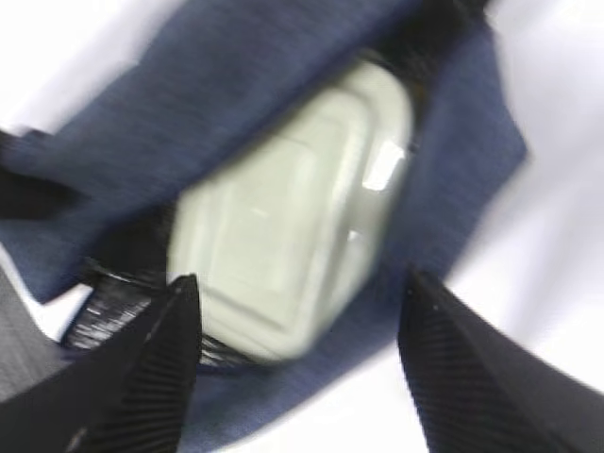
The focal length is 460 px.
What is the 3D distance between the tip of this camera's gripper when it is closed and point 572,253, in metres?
0.206

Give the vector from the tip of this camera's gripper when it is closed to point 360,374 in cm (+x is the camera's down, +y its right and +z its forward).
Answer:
(8.0, 3.7, 17.6)

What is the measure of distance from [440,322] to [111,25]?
15.61 inches

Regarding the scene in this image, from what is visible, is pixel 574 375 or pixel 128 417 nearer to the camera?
pixel 128 417

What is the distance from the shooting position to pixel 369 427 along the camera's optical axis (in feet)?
0.961

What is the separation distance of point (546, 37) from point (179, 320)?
273 millimetres

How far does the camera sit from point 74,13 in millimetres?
409

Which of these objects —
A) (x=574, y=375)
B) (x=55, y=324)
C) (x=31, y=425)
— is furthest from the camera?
(x=55, y=324)

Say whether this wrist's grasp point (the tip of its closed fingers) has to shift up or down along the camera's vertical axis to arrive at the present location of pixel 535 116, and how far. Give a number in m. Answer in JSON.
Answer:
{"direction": "up", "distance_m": 0.079}

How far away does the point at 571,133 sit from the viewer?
0.264 m

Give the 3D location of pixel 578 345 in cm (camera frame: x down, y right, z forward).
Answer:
(7.5, 15.1, 25.7)

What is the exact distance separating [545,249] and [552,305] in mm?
31

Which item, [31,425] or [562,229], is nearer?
[31,425]

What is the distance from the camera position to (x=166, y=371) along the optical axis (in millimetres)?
93

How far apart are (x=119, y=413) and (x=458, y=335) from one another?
6.0 centimetres

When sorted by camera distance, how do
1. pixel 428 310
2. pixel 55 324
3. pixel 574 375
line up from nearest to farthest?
pixel 428 310
pixel 574 375
pixel 55 324

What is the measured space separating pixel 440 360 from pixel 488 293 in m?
0.198

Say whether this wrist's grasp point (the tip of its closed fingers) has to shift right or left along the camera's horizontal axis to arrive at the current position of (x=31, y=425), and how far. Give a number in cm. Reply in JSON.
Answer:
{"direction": "left", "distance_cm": 3.4}

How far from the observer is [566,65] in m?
0.269

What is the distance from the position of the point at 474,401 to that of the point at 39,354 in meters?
0.390

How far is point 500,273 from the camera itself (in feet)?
0.893

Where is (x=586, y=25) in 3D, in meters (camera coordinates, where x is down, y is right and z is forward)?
(-0.105, 0.162, 0.268)

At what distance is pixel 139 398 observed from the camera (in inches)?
3.06

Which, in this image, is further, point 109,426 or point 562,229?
point 562,229

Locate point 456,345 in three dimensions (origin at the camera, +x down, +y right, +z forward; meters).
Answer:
(0.025, 0.028, 0.086)

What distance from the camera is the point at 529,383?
73 millimetres

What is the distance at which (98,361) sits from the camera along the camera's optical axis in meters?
0.079
